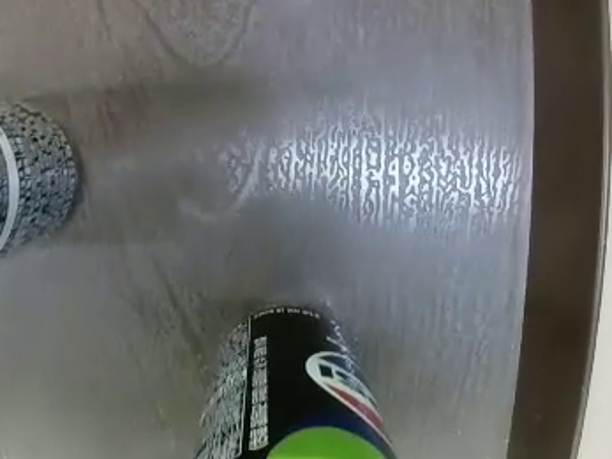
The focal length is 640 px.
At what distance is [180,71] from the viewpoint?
0.687 feet

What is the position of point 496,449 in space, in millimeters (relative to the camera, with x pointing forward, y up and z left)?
(237, -86, -77)

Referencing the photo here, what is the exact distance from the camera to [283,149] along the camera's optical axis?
0.215 metres

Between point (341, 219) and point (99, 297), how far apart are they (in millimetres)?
90

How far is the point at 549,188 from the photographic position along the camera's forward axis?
21.8 cm

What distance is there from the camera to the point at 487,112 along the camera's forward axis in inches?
8.53

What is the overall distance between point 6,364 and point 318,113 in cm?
14.9

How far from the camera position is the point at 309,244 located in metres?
0.221

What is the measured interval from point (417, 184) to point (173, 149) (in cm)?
8.4

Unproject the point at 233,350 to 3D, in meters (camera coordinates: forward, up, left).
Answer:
(0.203, -0.039, 0.024)

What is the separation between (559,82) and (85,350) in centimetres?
19.7

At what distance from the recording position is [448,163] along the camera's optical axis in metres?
0.218

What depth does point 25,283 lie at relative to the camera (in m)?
0.217

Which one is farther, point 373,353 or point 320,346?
point 373,353

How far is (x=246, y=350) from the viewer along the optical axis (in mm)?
191

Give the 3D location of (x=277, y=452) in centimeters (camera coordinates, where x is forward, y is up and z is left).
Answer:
(11.4, -4.2, 0.5)

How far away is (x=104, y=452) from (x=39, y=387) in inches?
1.43

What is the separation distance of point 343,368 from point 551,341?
9.6cm

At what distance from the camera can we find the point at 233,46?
209 millimetres
